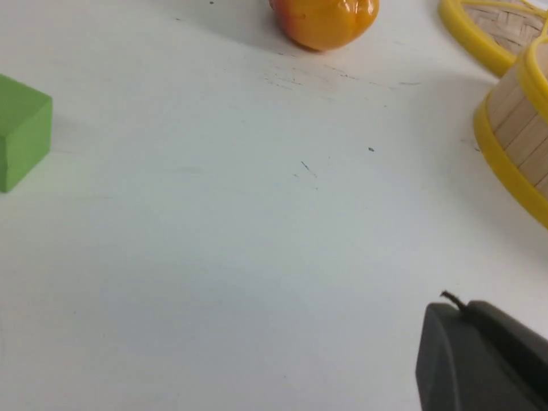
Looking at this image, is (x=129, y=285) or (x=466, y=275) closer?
(x=129, y=285)

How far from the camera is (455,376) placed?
0.089 m

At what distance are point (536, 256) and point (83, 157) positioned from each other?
0.282m

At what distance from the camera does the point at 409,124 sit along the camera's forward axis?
1.291 feet

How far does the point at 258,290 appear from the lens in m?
0.241

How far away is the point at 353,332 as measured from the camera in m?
0.244

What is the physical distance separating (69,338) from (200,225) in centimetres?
8.4

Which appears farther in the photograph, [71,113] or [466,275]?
[466,275]

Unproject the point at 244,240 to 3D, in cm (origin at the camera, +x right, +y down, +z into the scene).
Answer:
(-1.5, 1.8, 25.8)

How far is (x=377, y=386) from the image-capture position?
22.9 centimetres

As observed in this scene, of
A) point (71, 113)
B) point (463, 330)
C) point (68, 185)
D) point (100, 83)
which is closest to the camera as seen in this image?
point (463, 330)

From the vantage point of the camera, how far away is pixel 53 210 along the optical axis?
0.757ft

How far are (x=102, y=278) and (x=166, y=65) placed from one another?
0.557ft

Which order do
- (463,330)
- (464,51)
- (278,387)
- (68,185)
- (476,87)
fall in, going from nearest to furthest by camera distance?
(463,330), (278,387), (68,185), (476,87), (464,51)

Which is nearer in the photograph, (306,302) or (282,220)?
(306,302)

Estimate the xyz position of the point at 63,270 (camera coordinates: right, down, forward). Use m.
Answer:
(-0.088, 0.027, 0.213)

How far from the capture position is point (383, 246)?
29.2 cm

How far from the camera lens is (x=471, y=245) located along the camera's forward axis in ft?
1.055

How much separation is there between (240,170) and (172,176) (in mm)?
41

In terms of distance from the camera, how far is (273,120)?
1.103ft

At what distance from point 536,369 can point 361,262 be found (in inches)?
7.36

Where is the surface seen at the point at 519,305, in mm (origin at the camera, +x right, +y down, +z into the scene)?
(140, 57, 300)

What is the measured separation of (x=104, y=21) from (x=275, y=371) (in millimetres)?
258
